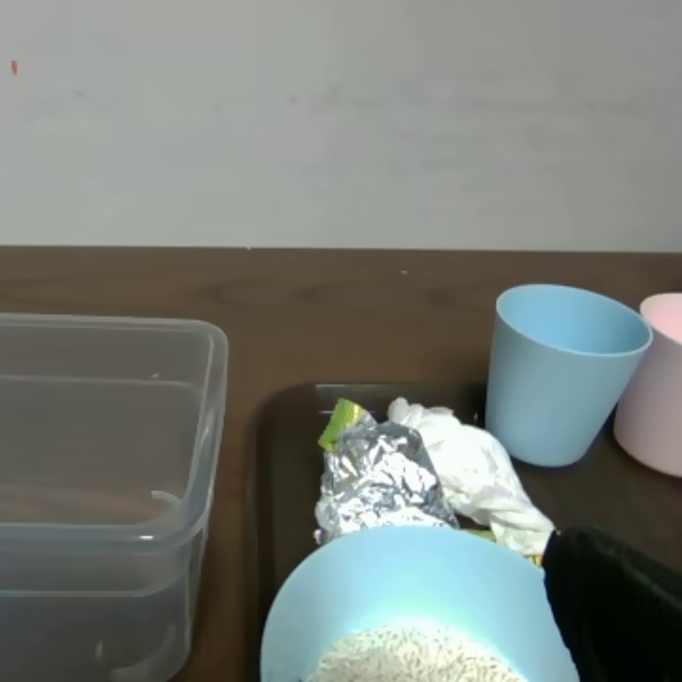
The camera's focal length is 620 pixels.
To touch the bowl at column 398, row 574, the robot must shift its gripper 5.7 cm right, 12.1 cm down and 11.0 cm forward.
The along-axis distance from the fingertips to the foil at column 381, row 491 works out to 16.2 cm.
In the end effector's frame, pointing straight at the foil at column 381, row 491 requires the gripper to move down.
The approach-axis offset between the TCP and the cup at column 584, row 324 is 24.5 cm.
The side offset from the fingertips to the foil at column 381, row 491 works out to 5.9 cm right.
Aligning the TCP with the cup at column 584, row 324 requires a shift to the right.
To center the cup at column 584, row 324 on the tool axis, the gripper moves 18.4 cm right and 7.1 cm down.
